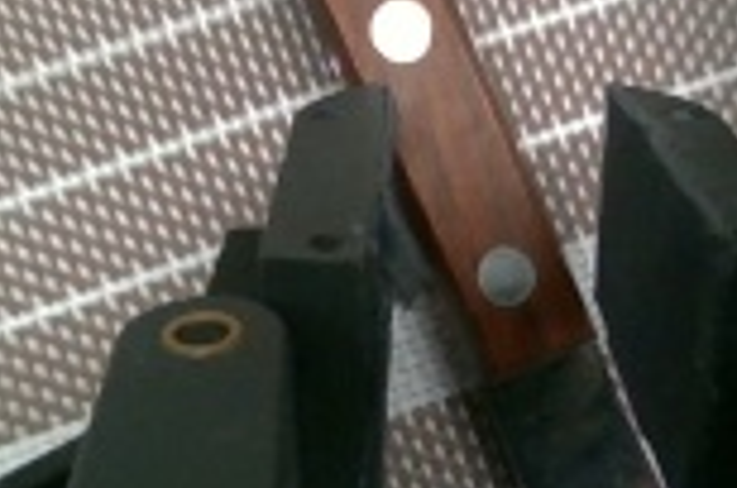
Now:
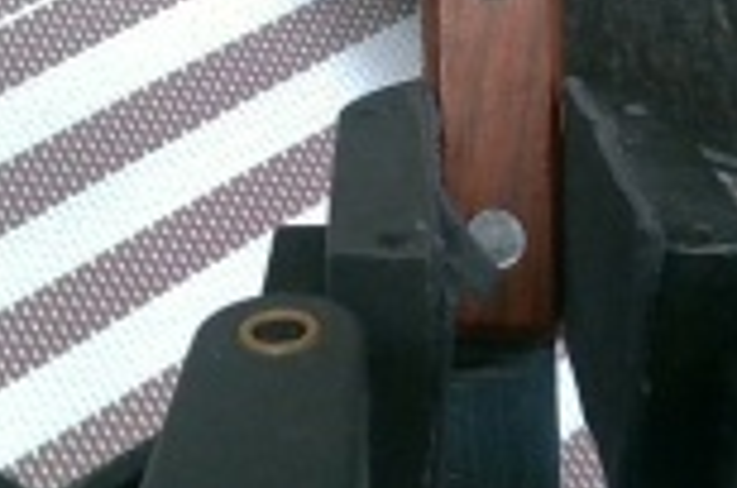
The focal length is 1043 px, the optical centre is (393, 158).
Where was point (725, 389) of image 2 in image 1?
on the gripper
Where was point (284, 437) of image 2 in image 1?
on the gripper
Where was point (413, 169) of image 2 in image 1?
on the gripper
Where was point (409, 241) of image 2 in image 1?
on the gripper
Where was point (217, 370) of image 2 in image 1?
on the gripper
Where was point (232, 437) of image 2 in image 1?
on the gripper
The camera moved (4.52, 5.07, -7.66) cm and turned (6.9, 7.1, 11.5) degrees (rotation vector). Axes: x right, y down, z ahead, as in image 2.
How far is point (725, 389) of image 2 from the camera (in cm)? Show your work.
Match in image 1: it moves with the camera, so can't triangulate
Estimated depth ~ 7.8 cm
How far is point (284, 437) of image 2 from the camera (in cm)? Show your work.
Match in image 1: it moves with the camera, so can't triangulate
Estimated depth ~ 6.2 cm
